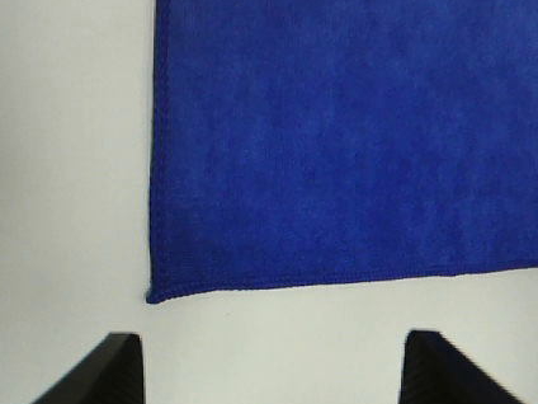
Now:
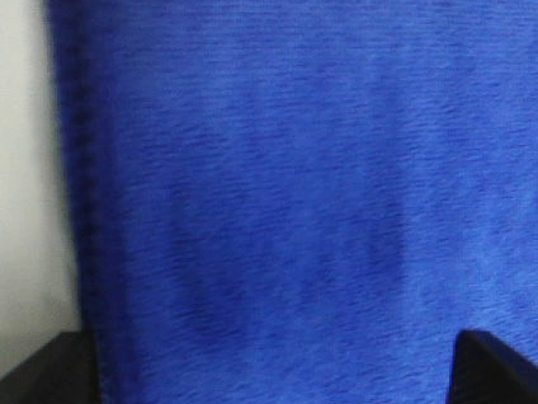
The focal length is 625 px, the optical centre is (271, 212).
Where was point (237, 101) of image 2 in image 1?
out of view
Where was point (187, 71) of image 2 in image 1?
out of view
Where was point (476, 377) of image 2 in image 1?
on the gripper
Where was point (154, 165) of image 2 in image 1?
out of view
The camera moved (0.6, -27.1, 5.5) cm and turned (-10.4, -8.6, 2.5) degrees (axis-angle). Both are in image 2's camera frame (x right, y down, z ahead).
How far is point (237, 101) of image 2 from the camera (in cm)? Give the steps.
In image 1: out of view, so can't triangulate
Depth by eye ≈ 12.4 cm
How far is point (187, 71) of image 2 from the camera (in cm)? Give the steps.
In image 1: out of view, so can't triangulate
Depth by eye ≈ 11.9 cm
